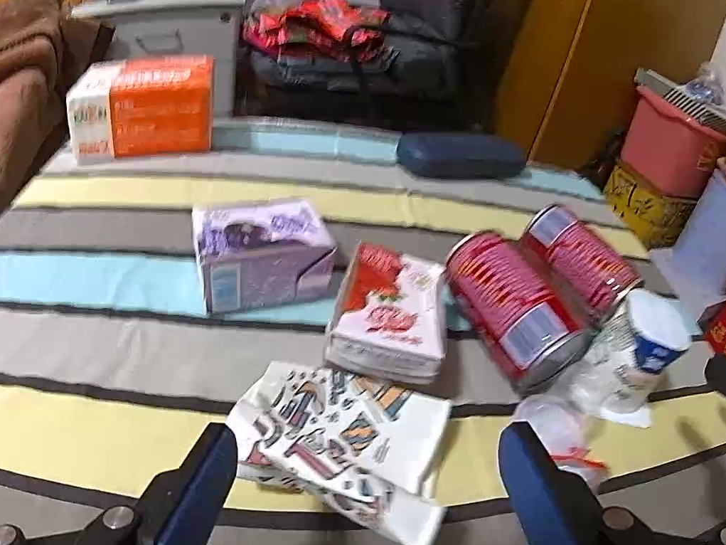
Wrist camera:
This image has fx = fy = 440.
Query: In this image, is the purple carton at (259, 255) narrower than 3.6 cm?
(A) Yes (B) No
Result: B
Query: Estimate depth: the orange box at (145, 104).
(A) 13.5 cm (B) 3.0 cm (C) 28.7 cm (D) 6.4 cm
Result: C
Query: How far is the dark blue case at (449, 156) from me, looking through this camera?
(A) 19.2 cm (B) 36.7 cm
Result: B
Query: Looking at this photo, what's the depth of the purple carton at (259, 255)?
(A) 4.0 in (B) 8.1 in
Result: B
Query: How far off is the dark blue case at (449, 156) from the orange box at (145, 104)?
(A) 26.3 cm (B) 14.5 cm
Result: A
